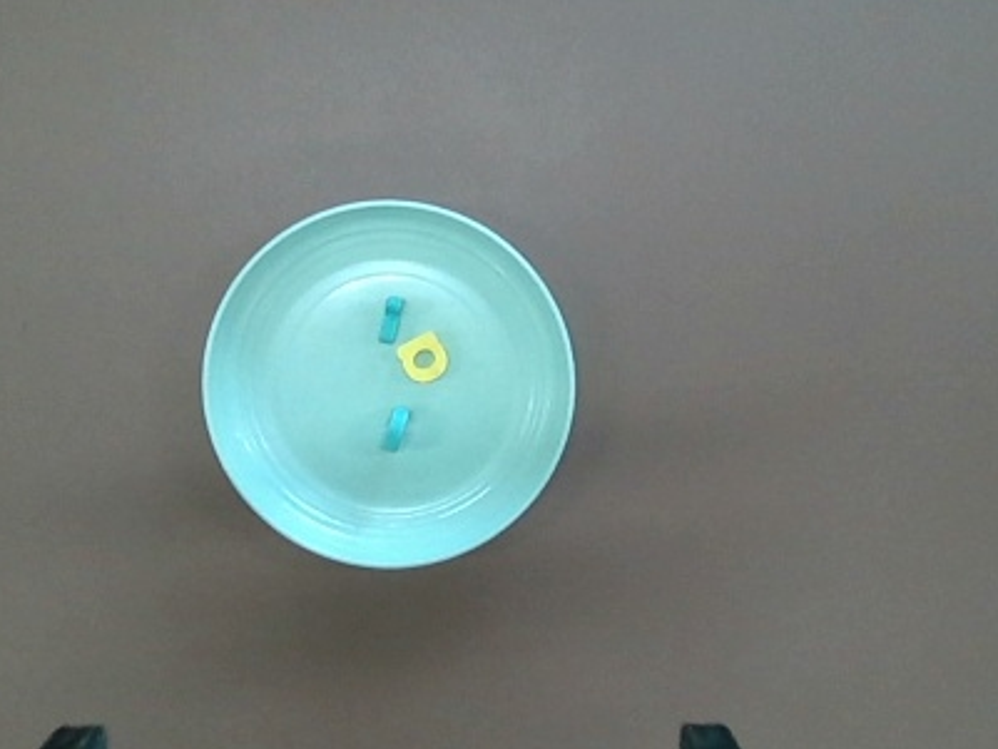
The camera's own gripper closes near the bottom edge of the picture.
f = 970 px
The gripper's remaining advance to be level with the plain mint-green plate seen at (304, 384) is 372 millimetres.
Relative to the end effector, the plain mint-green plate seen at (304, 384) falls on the left.
